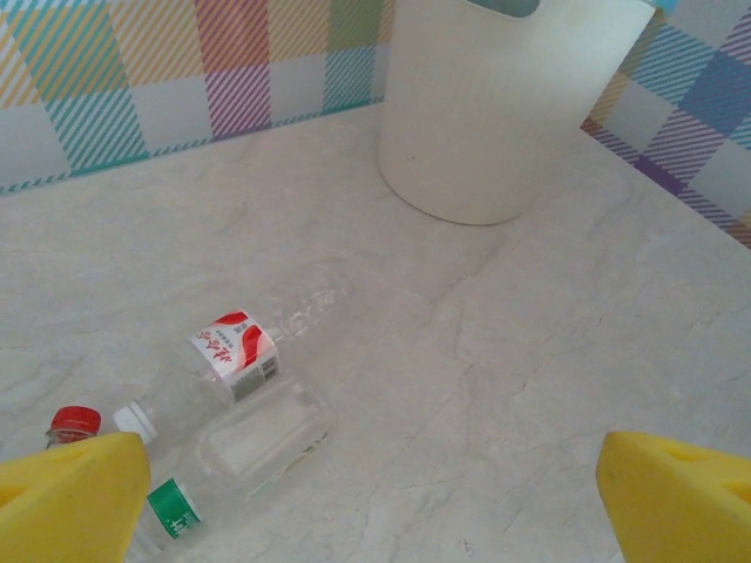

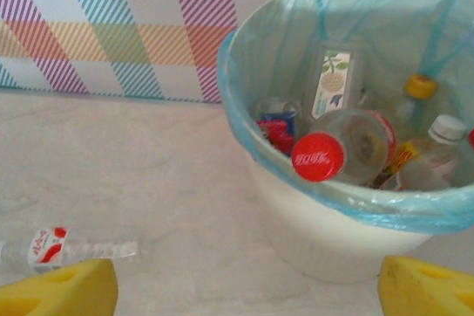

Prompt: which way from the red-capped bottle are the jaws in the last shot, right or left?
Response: Left

